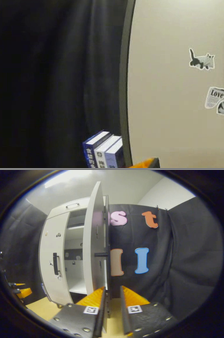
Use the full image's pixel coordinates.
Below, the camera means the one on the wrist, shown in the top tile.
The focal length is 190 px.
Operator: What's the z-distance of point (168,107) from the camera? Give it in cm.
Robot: 35.4 centimetres
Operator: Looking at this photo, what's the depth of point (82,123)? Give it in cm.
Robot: 88.6 centimetres
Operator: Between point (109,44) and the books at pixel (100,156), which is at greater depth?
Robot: point (109,44)
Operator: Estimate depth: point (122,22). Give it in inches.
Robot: 37.2 inches
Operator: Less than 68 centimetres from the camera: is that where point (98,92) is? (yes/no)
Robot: no
